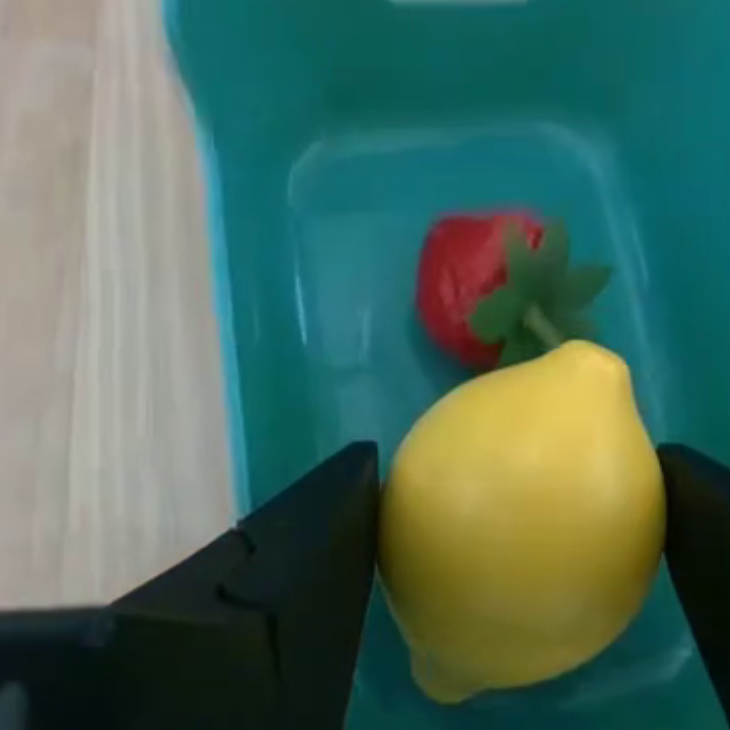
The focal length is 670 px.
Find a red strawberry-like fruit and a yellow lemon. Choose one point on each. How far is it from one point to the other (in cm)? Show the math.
Red strawberry-like fruit: at (471, 287), depth ≈ 13.0 cm
Yellow lemon: at (523, 511), depth ≈ 8.2 cm
Offset in the image plane ≈ 3.3 cm
Depth offset = 13.0 - 8.2 = 4.8 cm
Total distance = sqrt(offset in the image plane^2 + depth offset^2) = sqrt(3.3^2 + 4.8^2) = 5.8 cm
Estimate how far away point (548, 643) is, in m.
0.085
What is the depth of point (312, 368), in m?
0.139
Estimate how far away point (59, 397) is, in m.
0.134
